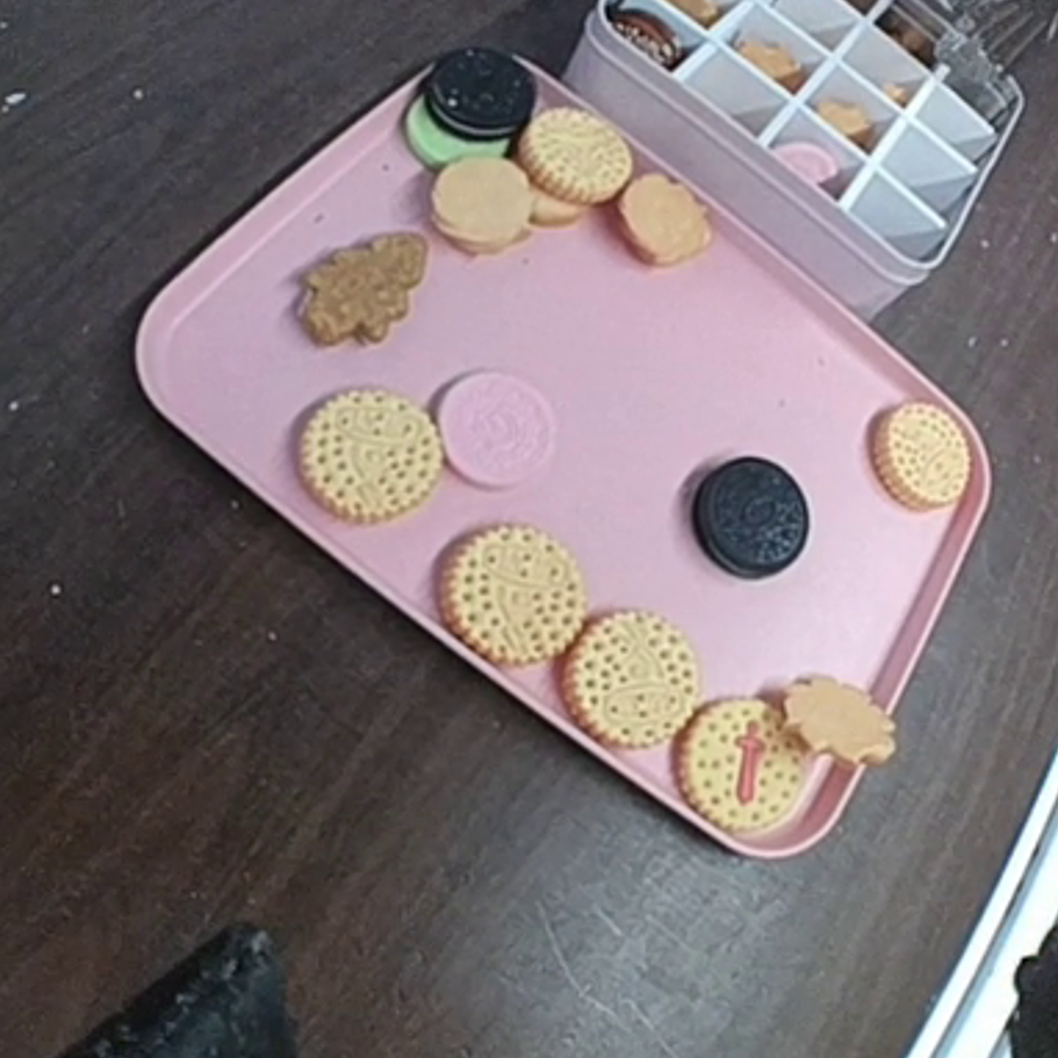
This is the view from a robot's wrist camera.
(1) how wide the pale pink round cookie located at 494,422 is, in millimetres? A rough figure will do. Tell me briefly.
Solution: About 41 millimeters, judging by the image.
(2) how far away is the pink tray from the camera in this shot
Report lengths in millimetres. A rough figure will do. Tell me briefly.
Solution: Somewhere near 368 millimeters.
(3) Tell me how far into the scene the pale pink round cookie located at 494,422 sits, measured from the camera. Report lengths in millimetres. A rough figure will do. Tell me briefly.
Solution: About 329 millimeters from the camera.
